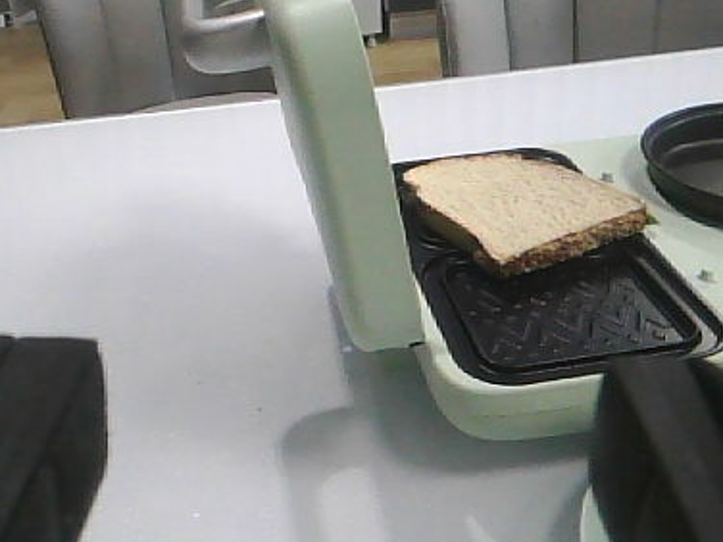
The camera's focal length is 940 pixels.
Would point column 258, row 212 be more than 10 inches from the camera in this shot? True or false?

True

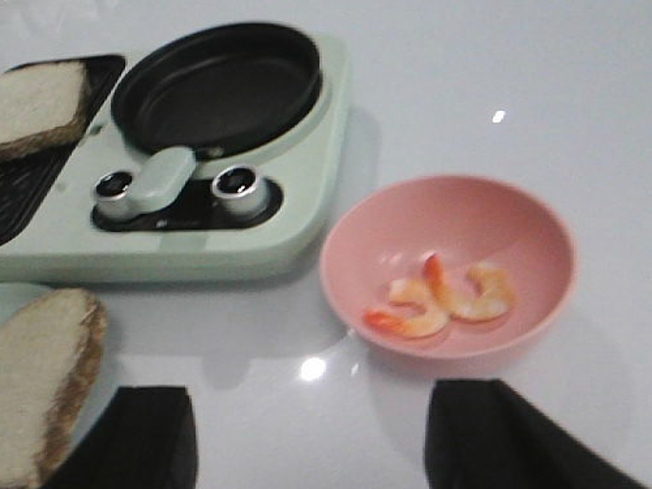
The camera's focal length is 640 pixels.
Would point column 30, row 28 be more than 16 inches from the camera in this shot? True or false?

True

